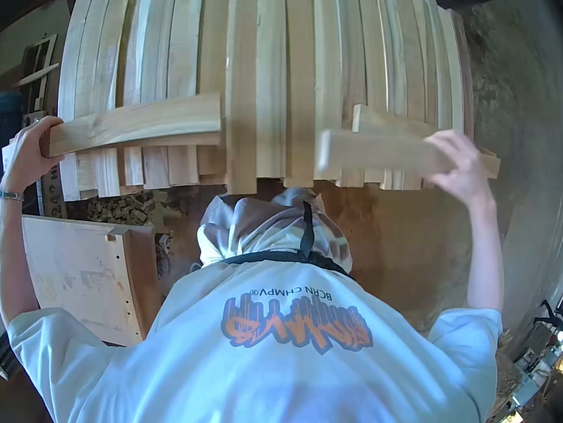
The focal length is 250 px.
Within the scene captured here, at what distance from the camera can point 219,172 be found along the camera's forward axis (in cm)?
38.2

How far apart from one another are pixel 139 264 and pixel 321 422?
0.579 metres

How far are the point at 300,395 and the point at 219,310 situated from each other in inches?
6.09

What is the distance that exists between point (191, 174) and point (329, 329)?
0.299m

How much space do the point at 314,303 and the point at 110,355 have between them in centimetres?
26.7

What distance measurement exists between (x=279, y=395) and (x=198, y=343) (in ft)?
0.376

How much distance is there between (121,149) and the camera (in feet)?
1.084

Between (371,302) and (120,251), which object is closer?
(371,302)

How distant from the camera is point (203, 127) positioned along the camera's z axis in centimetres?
27.4

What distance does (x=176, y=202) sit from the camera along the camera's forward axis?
1.294 metres

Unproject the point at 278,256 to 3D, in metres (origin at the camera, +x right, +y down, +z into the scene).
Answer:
(-0.004, 0.078, 0.426)

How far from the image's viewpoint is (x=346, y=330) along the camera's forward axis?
0.263 meters

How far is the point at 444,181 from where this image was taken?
0.338 m

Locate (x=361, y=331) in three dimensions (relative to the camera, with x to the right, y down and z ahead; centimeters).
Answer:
(10.2, 14.8, 27.0)

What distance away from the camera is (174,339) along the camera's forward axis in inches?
9.50

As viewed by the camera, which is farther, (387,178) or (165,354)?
(387,178)

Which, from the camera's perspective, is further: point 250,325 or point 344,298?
point 344,298

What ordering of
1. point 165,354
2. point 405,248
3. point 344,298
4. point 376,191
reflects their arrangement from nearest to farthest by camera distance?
point 165,354 < point 344,298 < point 376,191 < point 405,248

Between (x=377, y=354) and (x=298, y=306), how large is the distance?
11.3cm

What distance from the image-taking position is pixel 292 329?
244mm

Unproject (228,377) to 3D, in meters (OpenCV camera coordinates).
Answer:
(-0.045, 0.143, 0.174)

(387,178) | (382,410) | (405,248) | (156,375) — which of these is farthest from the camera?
(405,248)

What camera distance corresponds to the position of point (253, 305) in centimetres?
29.2
